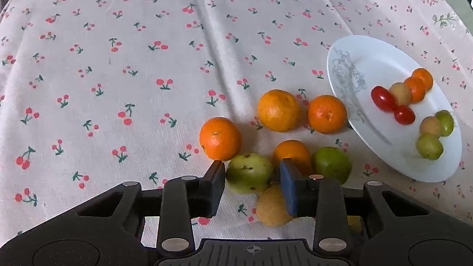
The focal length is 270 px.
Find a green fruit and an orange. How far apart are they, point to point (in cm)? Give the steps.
Green fruit: at (249, 171), depth ≈ 15.5 cm
Orange: at (219, 138), depth ≈ 17.2 cm
Offset across the image ≈ 2.7 cm
Depth offset = 17.2 - 15.5 = 1.7 cm
Distance = √(offset across the image² + depth offset²) = √(2.7² + 1.7²) = 3.2 cm
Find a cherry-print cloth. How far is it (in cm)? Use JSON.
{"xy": [103, 71], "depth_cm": 20.1}
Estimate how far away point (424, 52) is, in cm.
37.4
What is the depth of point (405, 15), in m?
0.40
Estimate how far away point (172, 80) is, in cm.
21.7
